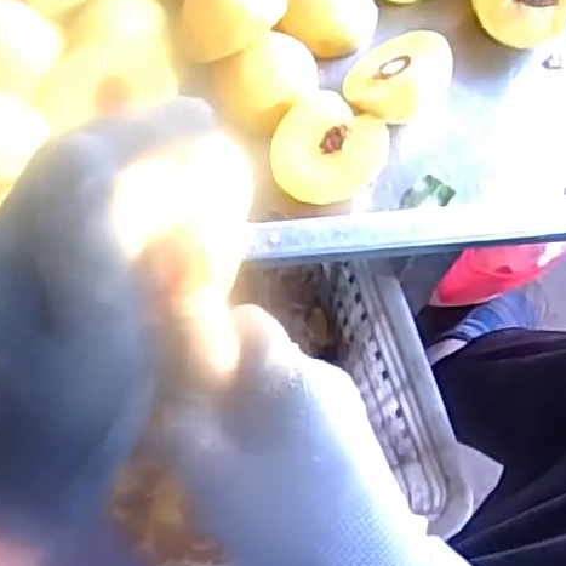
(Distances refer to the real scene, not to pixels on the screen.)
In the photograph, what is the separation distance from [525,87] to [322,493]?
15.17 inches

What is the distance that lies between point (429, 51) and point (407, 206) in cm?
9.5

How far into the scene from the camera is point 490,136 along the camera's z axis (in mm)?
522

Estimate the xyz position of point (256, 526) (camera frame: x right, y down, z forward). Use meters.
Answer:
(-0.009, 0.080, 0.242)

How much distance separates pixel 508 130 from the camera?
526 mm

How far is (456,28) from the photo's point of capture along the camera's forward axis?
52.9 cm

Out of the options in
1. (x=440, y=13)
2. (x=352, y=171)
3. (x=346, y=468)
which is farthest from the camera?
(x=440, y=13)

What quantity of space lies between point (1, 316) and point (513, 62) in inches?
16.86

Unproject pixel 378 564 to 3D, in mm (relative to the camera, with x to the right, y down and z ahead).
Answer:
(31, 92, 242)

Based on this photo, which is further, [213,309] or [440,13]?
[440,13]

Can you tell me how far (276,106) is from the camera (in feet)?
1.547

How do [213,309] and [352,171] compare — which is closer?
[213,309]

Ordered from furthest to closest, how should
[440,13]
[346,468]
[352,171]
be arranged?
[440,13] > [352,171] > [346,468]

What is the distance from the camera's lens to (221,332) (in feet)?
0.846

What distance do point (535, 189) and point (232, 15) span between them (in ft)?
0.730

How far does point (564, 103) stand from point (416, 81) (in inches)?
4.75

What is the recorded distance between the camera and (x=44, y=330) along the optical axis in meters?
0.217

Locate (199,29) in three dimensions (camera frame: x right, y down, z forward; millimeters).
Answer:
(-54, -159, 485)

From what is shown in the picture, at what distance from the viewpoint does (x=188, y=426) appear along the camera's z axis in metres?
0.251

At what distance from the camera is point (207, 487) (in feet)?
0.807

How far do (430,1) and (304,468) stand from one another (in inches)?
15.25

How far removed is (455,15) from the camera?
52.7cm
